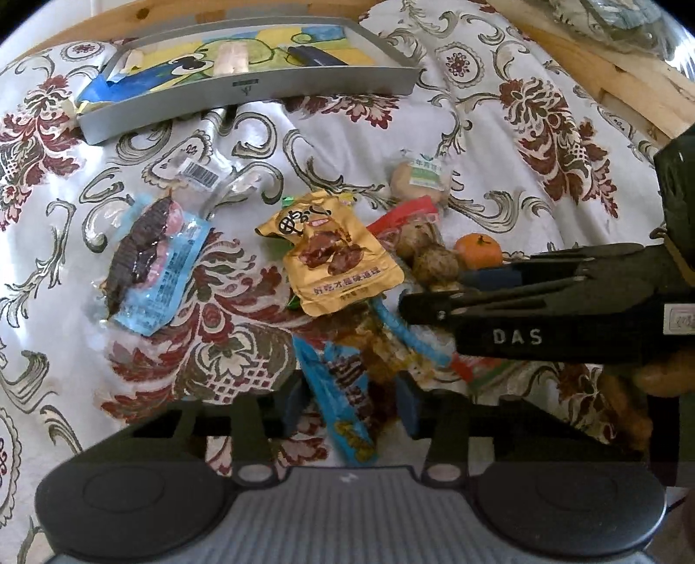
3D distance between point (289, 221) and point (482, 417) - 17 cm
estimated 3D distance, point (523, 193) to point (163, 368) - 30 cm
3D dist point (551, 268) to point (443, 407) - 13 cm
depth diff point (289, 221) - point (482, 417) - 12 cm
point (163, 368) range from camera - 16 cm
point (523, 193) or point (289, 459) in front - Point (289, 459)
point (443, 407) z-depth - 9 cm
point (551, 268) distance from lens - 16 cm
